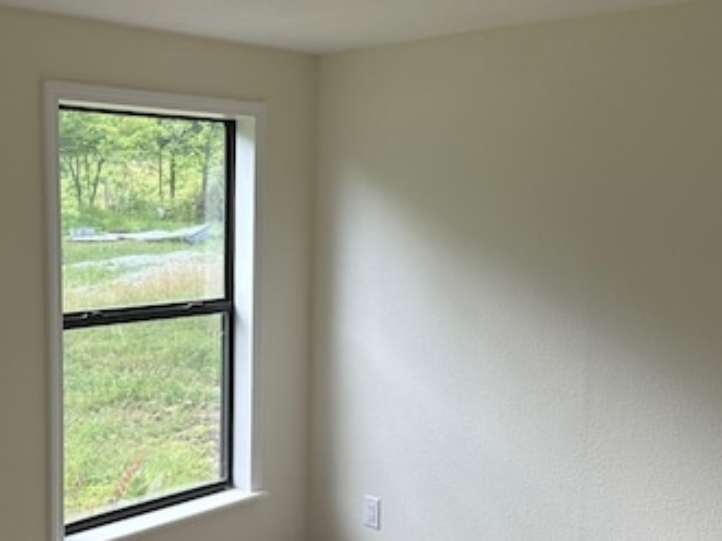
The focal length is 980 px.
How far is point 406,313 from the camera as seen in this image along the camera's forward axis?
3.65 m

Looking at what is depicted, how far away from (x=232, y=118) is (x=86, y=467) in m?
1.38

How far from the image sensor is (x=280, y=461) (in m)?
3.89

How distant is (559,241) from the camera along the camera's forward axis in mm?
3262

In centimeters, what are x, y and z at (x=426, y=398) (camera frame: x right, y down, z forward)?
(23, 47, 362)

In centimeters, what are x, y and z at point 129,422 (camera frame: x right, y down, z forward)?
(-83, 54, 342)

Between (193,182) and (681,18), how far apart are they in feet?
5.61

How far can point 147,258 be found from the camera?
11.3 feet

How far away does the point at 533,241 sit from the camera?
131 inches

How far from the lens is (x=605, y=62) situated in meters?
3.14

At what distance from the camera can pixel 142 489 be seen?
3.48 m

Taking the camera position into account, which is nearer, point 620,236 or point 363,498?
point 620,236

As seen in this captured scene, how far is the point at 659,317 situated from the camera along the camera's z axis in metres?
3.07

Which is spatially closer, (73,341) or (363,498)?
(73,341)

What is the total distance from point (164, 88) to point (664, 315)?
69.5 inches

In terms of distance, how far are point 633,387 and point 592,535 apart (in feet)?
1.70

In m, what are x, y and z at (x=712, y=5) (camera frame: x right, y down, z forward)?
(0.99, -0.75, 2.92)

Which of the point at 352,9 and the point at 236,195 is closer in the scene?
the point at 352,9

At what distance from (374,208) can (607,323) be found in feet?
3.28

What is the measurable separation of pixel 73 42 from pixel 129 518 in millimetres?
1647

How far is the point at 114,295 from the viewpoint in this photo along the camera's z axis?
333 cm
